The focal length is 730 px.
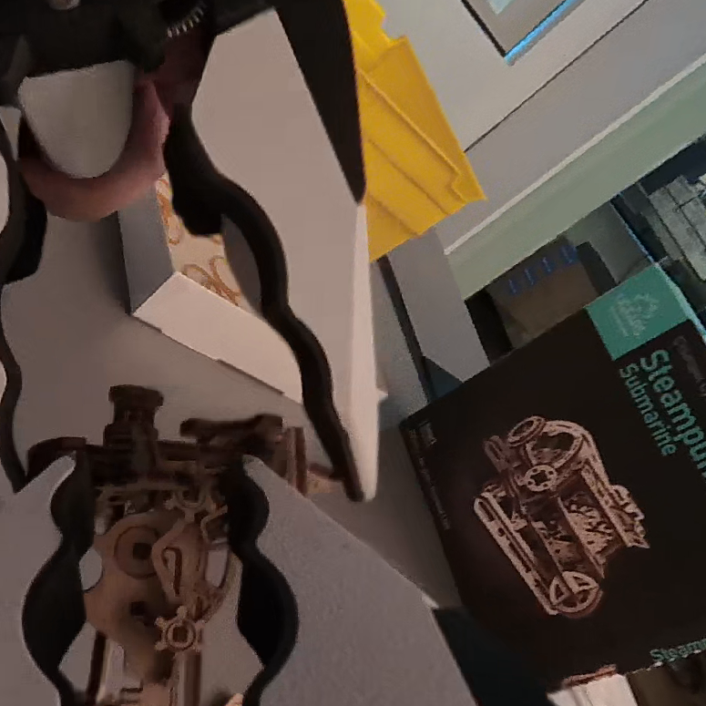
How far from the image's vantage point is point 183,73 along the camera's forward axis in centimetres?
17.7

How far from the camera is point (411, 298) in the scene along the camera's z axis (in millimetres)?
725

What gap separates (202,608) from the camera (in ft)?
0.478

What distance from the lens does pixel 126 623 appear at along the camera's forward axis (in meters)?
0.140

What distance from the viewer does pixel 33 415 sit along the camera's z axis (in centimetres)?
25.9

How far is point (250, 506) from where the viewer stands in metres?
0.118

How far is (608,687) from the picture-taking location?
556 millimetres

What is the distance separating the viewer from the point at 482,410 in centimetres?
50.2
